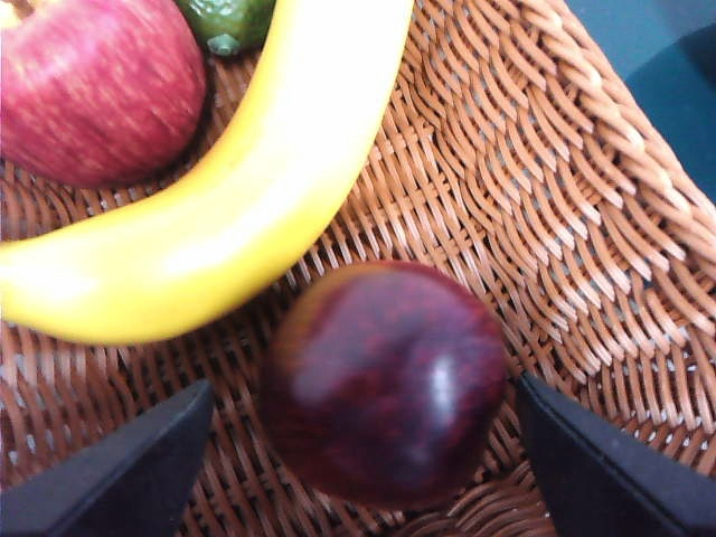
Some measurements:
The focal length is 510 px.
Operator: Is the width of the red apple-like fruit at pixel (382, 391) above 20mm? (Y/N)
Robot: Y
